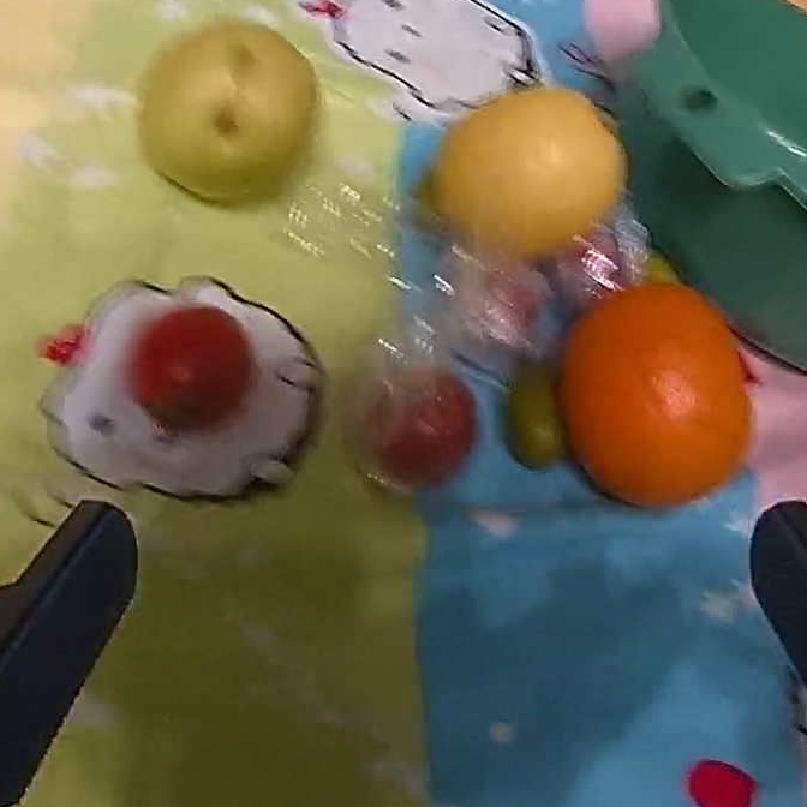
### On which side should I place a label so it stays clear of the yellow fruit at (x=526, y=171), right or left?
left

### If you cut the photo in half but wanted to keep the green bowl at (x=760, y=95), which half would you keep, left or right?
right

### To slide the orange at (x=653, y=399) toward the yellow fruit at (x=526, y=171), which way do I push it, right or left, from the camera's view?
left

### If I push the green bowl at (x=760, y=95) from its left side, will it move toward the centre or away from the centre of the photo?
away from the centre

